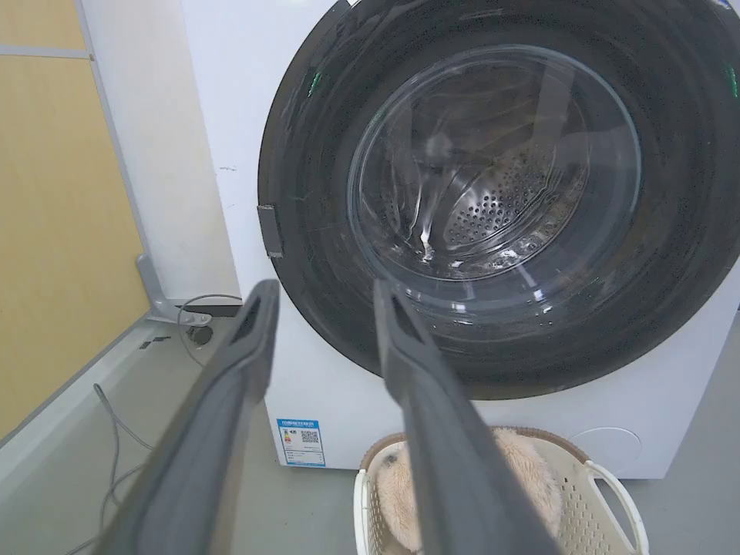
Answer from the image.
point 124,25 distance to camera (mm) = 801
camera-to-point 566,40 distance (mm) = 335
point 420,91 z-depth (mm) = 387
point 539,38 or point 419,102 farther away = point 419,102
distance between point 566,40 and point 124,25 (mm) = 964
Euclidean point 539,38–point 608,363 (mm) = 352
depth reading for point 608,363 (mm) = 452
